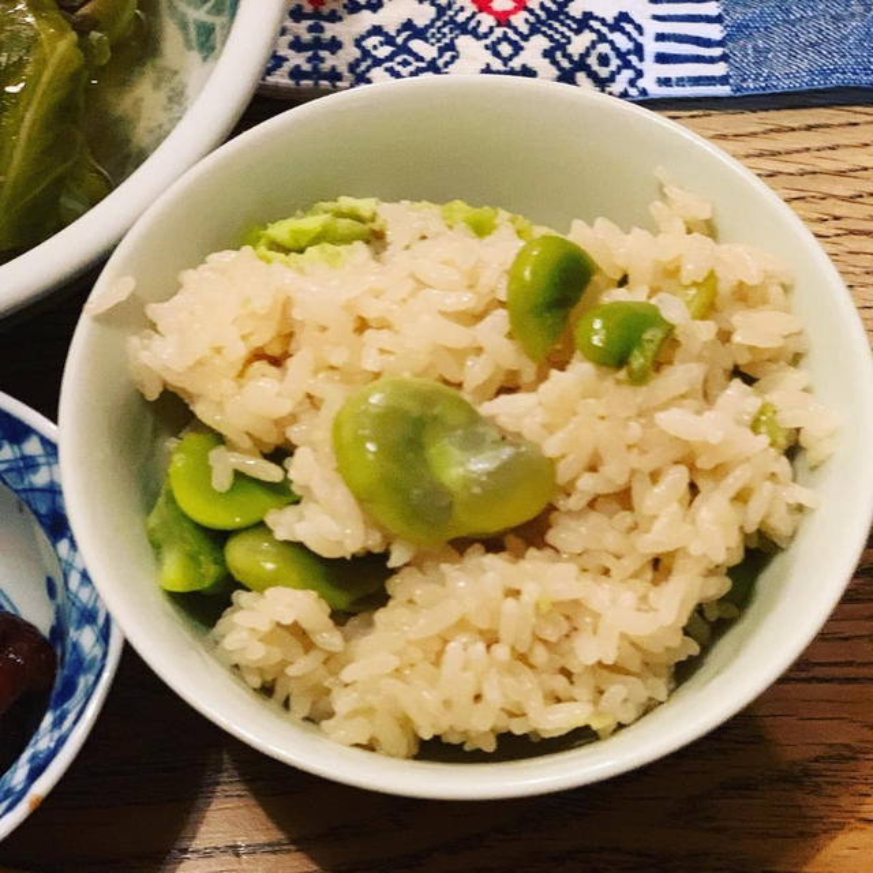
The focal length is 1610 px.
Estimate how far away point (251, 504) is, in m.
0.218
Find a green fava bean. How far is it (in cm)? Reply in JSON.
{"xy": [437, 463], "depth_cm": 21.0}
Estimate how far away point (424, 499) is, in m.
0.208
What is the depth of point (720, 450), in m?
0.210
